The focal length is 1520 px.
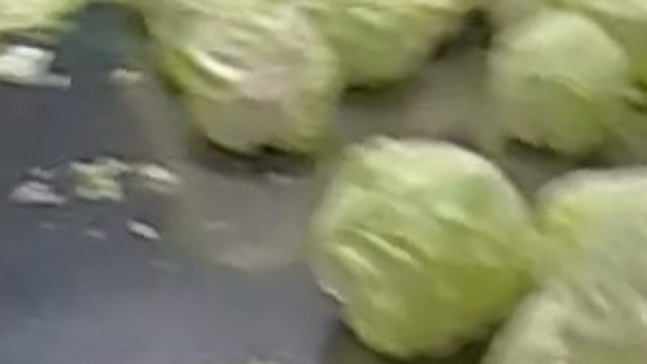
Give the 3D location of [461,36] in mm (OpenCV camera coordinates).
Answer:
(126, -134, 1388)

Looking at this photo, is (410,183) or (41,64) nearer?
(410,183)

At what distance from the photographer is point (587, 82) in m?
1.146

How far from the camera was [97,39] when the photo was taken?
1446 millimetres

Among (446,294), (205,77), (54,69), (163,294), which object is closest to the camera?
(446,294)

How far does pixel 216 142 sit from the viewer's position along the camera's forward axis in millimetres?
1200

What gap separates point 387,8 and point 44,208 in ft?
1.112

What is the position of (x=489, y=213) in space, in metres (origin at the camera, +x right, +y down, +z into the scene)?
(0.096, 0.018, 0.879)

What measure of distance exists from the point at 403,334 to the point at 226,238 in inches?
8.71

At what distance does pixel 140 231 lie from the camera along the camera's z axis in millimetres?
1065

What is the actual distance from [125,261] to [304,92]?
0.211 m

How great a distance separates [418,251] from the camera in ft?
2.895

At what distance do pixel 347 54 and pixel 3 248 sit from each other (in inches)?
14.17

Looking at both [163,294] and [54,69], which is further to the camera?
[54,69]

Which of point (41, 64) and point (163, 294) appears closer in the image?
point (163, 294)

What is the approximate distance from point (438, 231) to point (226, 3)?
423mm

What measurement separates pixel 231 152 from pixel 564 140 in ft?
0.874

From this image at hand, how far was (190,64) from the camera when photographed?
1.184 metres

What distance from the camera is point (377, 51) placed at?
128.0cm

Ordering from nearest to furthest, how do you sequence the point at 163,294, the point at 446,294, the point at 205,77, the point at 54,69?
the point at 446,294
the point at 163,294
the point at 205,77
the point at 54,69

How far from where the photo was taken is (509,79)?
3.858 ft

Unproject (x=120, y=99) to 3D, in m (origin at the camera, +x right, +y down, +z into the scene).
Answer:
(-0.166, -0.068, 1.272)

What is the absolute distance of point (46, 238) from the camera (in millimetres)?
1069
